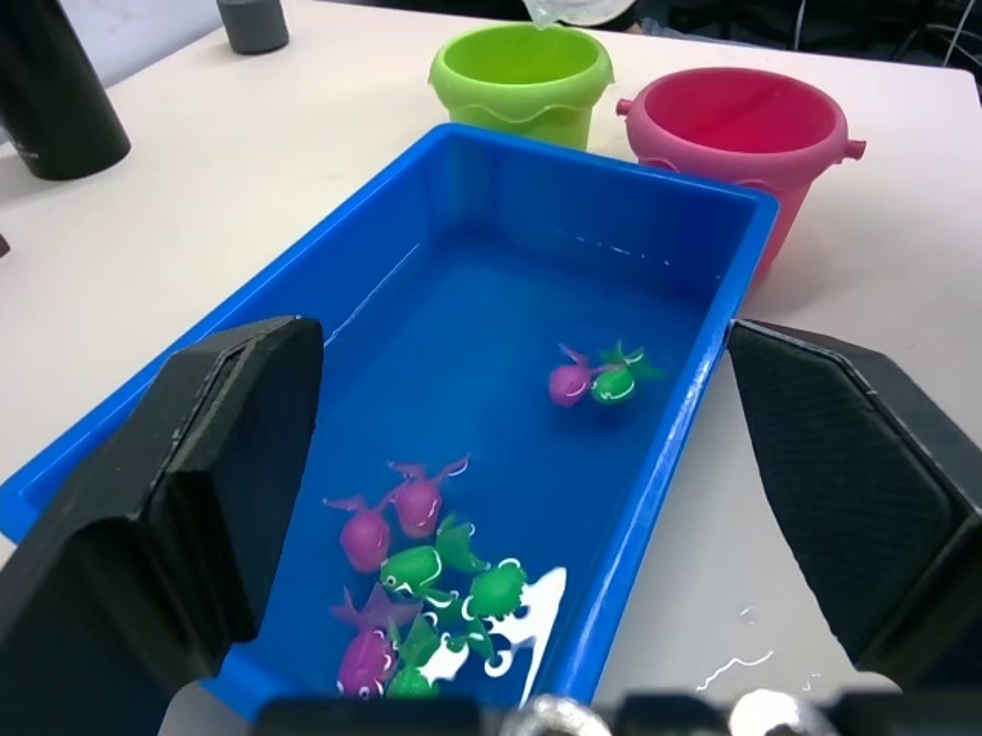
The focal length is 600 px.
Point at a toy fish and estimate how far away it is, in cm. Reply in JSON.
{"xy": [413, 568], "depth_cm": 22.2}
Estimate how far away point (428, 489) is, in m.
0.254
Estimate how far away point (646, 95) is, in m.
0.349
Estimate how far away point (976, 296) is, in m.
0.362
